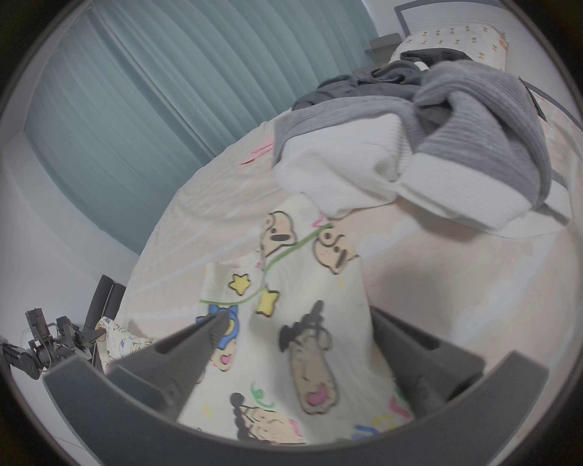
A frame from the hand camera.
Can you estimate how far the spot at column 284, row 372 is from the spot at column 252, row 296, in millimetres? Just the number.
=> 63
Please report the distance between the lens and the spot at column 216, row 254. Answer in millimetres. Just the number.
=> 199
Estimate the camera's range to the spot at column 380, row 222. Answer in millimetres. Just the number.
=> 113
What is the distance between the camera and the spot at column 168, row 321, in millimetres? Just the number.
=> 169
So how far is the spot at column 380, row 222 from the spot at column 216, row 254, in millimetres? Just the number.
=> 194
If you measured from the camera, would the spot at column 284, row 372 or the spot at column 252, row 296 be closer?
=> spot at column 284, row 372
